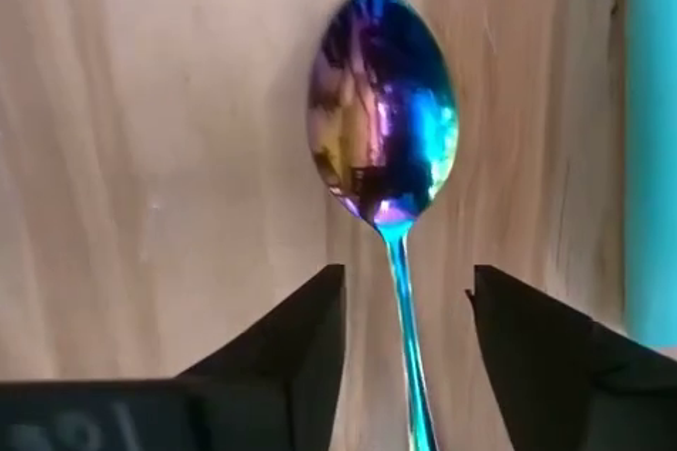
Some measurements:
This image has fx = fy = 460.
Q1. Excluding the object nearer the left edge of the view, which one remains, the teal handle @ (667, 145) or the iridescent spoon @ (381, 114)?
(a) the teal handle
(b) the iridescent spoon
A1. a

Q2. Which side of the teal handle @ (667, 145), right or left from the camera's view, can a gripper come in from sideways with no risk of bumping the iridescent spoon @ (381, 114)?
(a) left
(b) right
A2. b

